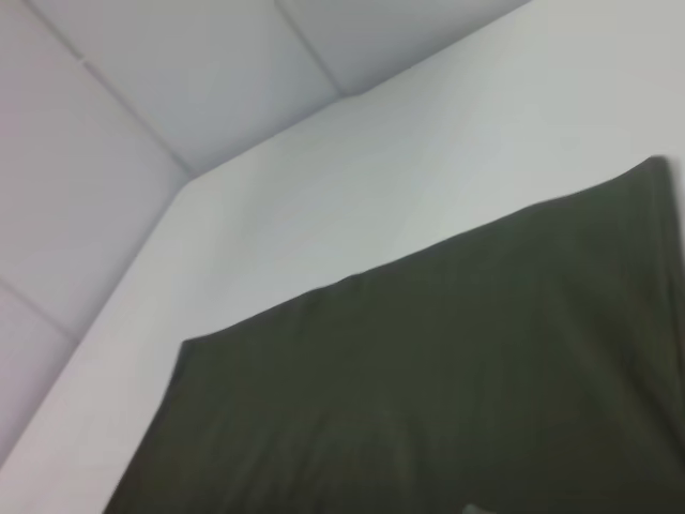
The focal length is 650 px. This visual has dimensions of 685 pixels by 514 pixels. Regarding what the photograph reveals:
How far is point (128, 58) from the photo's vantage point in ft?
3.398

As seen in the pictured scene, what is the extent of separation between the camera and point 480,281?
0.503 metres

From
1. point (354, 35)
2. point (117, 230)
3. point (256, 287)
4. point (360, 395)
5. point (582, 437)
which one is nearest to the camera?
point (582, 437)

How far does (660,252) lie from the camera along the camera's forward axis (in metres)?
0.413

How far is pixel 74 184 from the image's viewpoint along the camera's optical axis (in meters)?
1.022

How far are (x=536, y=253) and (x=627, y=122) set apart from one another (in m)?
0.142

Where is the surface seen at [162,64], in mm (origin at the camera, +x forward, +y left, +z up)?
(1030, 294, 306)

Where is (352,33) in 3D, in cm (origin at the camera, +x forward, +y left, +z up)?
(91.4, -0.5, 31.6)

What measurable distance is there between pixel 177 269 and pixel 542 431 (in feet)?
2.200

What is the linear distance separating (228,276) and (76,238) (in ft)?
1.123

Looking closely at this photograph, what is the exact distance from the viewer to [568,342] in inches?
16.09

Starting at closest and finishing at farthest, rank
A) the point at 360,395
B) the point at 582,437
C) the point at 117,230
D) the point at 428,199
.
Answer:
the point at 582,437 < the point at 360,395 < the point at 428,199 < the point at 117,230

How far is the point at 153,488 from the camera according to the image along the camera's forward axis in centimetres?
58.4

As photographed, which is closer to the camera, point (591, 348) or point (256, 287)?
point (591, 348)

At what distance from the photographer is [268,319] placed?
668 mm

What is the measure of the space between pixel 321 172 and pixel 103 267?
16.52 inches

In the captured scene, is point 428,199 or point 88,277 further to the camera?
point 88,277

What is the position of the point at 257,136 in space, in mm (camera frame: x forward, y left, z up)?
(1092, 154, 206)

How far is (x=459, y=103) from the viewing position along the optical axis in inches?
29.10

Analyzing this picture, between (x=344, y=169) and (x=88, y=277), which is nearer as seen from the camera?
(x=344, y=169)

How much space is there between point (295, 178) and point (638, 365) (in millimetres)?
605

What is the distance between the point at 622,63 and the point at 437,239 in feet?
0.758

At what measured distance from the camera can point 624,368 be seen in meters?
0.370
